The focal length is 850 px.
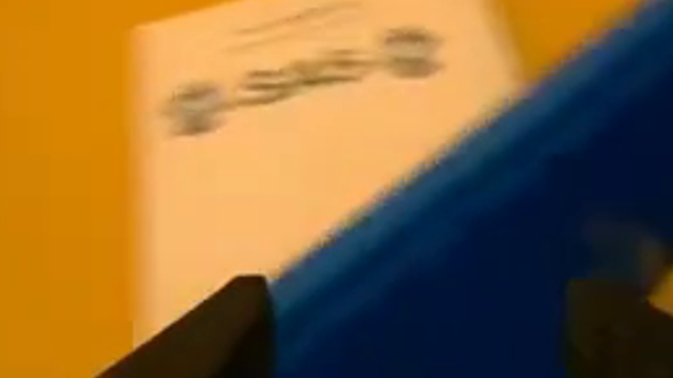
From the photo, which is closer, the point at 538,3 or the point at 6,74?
the point at 538,3

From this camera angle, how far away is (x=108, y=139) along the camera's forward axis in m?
0.666

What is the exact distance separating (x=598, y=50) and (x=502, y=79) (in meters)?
0.266

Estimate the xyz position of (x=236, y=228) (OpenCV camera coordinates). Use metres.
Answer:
(-0.064, 0.025, 0.541)

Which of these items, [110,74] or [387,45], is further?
[110,74]

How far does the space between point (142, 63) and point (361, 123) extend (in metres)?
0.198

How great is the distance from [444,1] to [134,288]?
304 mm

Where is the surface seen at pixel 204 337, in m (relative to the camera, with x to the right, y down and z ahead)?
(-0.013, 0.015, 0.086)

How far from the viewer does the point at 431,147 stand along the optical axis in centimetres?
54.5

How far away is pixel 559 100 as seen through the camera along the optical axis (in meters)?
0.296

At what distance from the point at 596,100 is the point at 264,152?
308 millimetres

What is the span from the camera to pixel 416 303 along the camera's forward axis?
30.5 centimetres

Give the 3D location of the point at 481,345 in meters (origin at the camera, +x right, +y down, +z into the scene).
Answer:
(0.061, 0.065, 0.354)

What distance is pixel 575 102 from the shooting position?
297 mm

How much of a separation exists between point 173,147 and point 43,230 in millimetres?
125

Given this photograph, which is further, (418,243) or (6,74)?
(6,74)

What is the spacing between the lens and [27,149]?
27.02 inches

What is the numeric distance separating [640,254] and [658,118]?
0.090 m

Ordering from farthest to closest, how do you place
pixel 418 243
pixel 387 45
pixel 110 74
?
pixel 110 74 > pixel 387 45 > pixel 418 243

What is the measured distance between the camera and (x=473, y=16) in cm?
60.8

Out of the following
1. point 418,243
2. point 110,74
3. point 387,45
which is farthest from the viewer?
point 110,74

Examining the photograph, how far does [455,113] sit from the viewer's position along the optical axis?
21.94 inches

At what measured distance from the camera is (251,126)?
589 mm
